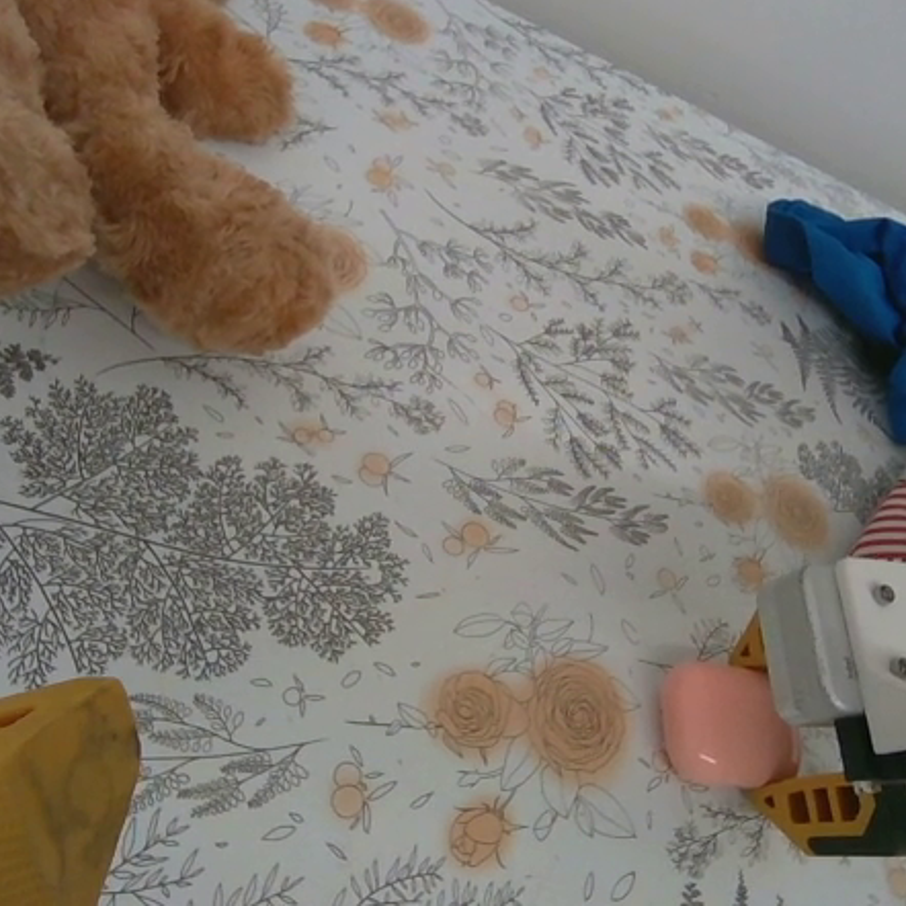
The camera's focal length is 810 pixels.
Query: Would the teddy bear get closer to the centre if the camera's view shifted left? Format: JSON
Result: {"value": "yes"}
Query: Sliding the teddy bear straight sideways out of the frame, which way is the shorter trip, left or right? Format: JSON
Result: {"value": "left"}
